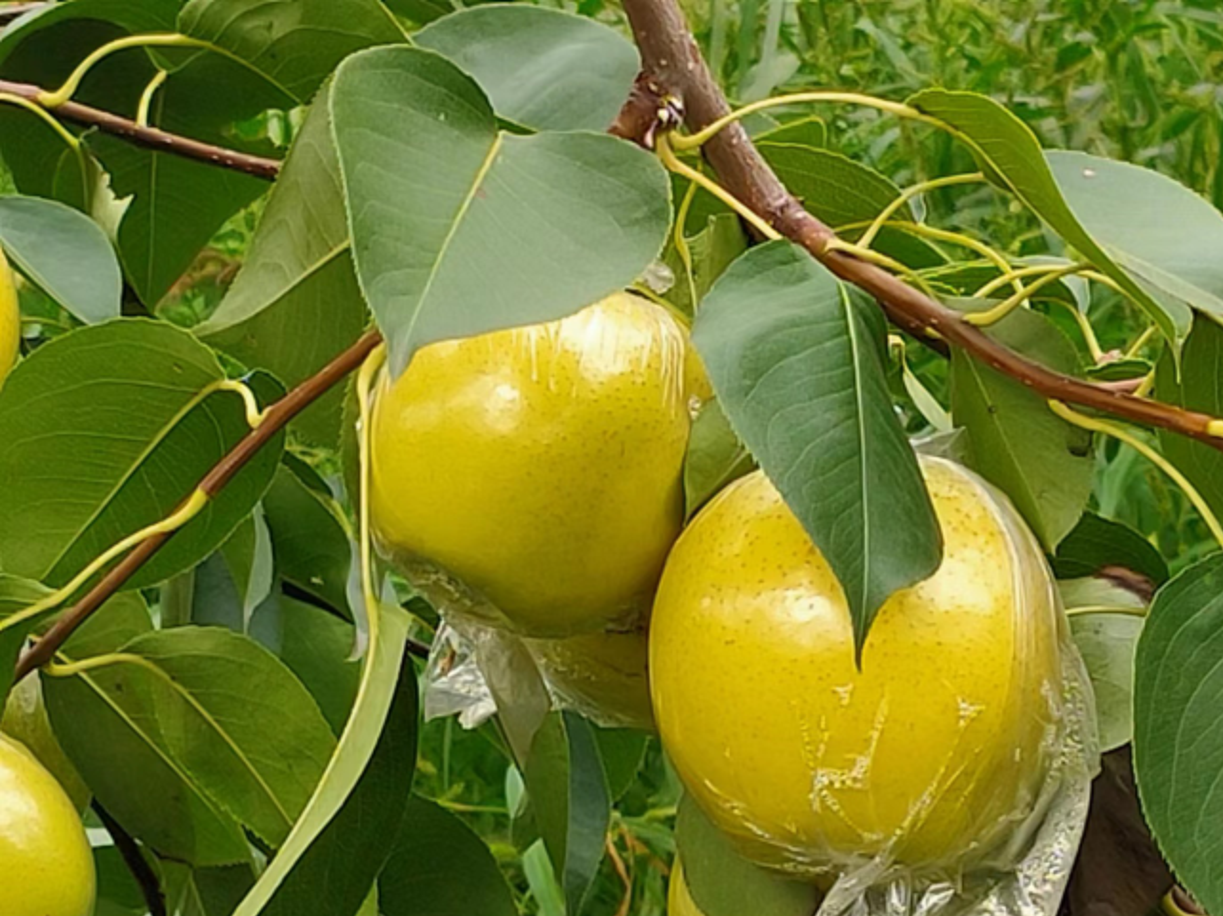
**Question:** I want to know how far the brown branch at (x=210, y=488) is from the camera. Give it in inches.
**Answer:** 25.2 inches

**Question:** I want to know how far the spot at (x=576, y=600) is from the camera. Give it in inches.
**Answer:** 23.9 inches

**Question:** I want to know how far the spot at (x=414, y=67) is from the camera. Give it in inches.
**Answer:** 22.6 inches

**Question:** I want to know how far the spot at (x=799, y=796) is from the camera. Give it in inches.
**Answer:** 22.6 inches

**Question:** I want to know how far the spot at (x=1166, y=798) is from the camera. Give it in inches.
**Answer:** 22.7 inches

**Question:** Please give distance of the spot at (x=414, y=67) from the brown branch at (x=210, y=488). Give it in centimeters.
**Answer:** 11.9 centimeters

